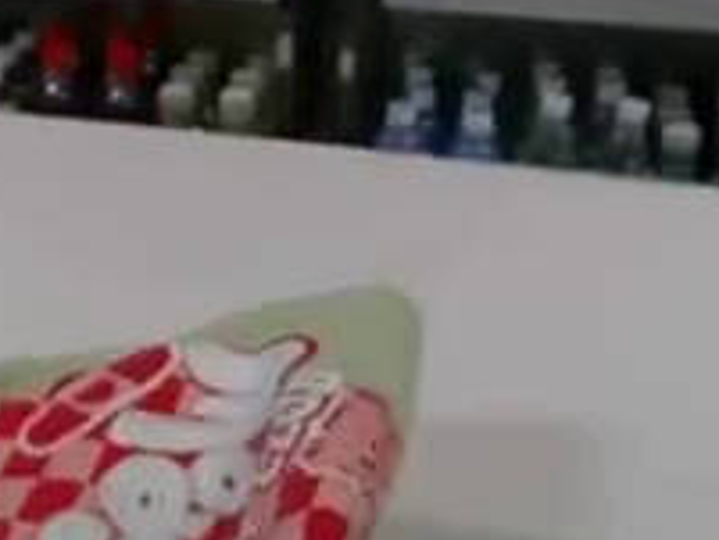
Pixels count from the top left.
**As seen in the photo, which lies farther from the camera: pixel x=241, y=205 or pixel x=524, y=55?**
Pixel x=524, y=55.

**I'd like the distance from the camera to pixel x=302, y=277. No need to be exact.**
Roughly 0.46 metres.

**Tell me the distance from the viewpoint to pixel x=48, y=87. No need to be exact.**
Roughly 1.34 metres.

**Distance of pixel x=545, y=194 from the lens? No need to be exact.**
Roughly 0.54 metres.

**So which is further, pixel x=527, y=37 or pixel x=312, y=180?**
Pixel x=527, y=37.

